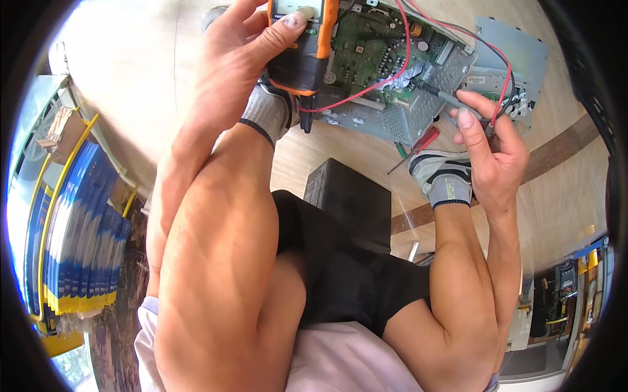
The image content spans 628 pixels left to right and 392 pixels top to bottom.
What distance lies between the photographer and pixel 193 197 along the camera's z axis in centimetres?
15.2

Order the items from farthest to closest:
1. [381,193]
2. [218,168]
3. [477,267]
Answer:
[381,193], [477,267], [218,168]

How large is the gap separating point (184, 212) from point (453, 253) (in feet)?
1.083

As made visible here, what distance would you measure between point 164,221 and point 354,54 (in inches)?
13.19

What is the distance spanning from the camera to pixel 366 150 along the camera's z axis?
1.449 feet

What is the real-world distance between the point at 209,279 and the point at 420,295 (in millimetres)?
349

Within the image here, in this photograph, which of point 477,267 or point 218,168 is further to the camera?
point 477,267

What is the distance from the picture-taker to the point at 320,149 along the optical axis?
475 mm

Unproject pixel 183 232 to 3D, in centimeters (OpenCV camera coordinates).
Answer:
(-10.3, 2.5, 13.2)

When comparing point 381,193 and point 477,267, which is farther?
point 381,193

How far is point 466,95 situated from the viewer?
0.412 ft

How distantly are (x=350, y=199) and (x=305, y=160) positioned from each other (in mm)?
156

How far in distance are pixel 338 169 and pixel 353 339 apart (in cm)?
38.7

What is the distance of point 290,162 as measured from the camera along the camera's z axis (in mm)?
528

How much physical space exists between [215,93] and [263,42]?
5.1 cm

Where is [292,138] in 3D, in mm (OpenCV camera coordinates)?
(-54, -147, 450)

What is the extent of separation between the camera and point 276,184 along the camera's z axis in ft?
2.167

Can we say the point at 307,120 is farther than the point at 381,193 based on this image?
No

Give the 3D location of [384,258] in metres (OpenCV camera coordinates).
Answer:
(0.149, 0.124, 0.401)

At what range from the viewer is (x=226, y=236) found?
0.488 ft

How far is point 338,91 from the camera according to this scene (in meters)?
0.289

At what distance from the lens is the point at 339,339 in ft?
0.681

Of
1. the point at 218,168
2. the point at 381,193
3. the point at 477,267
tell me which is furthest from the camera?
the point at 381,193
